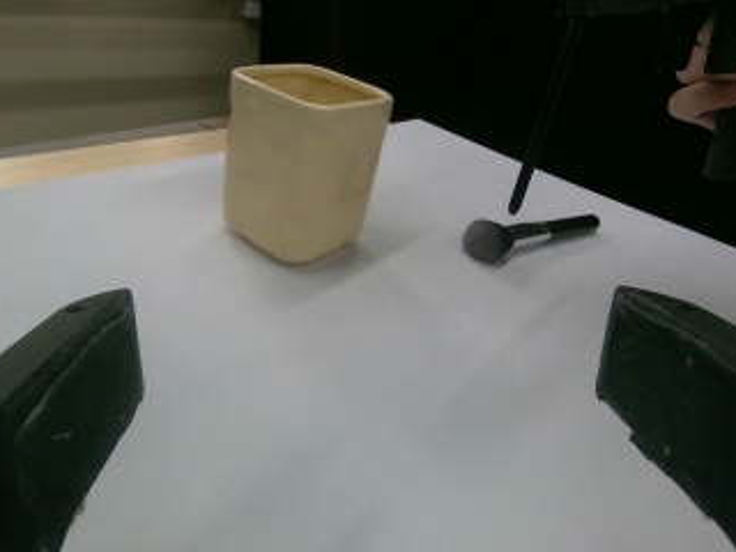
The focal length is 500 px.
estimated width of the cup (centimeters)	9
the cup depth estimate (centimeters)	27
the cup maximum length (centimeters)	13
